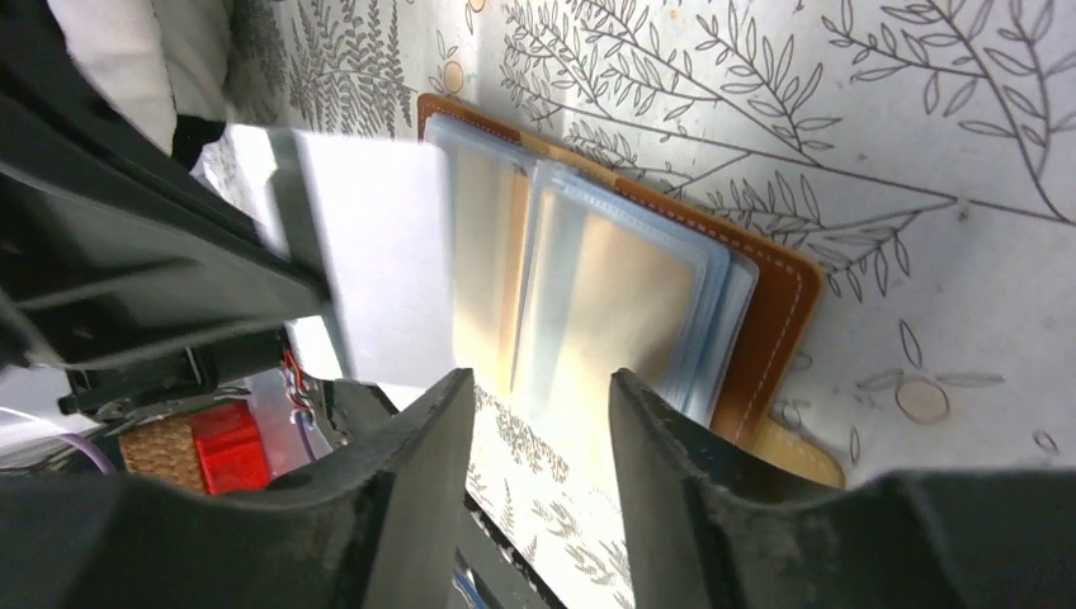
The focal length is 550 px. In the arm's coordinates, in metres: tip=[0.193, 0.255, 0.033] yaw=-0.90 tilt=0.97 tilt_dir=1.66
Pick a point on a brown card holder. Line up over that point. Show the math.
Brown card holder: at (786, 297)
Where the gripper would land: (593, 356)
Offset right in the image ≈ 0.050 m
Offset up in the image ≈ 0.032 m
Image right, in the arm's axes = (cos(yaw), sin(yaw)) = (cos(-0.90), sin(-0.90)) = (0.622, -0.783)
Image up, in the arm's axes = (-sin(yaw), cos(yaw)) = (0.783, 0.622)
Move = offset right × image right + offset up × image up = 0.050 × (0.622, -0.783) + 0.032 × (0.783, 0.622) = (0.056, -0.019) m
Target = tip + move = (0.193, 0.255) + (0.056, -0.019) = (0.249, 0.236) m
Distance to move = √(0.056² + (-0.019)²) = 0.059 m
Lined up to begin with (within 0.02 m)? 0.059 ≥ 0.02, so no
